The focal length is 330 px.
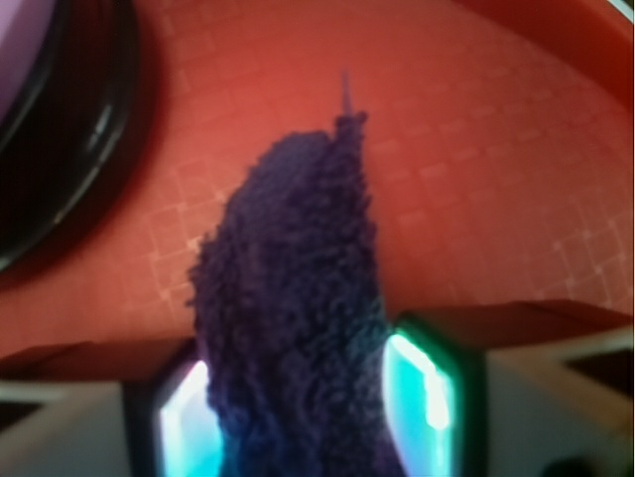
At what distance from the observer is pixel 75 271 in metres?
0.067

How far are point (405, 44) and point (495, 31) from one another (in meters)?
0.024

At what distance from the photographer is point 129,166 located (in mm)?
68

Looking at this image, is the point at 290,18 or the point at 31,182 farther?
the point at 290,18

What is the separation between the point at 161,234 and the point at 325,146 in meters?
0.039

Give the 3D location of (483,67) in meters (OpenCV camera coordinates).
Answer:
(0.042, -0.041, 0.073)

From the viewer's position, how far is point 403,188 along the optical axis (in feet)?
0.227

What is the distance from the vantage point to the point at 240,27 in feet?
0.242

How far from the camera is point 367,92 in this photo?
7.2cm

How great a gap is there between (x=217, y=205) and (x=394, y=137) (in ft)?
0.133

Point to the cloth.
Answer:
(294, 298)

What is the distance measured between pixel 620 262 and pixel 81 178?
11.5 cm

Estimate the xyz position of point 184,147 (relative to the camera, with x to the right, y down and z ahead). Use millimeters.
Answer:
(-25, -21, 70)

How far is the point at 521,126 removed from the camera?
7.1 centimetres

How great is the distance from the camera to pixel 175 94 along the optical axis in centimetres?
7.2

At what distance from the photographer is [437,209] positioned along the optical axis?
0.225 feet
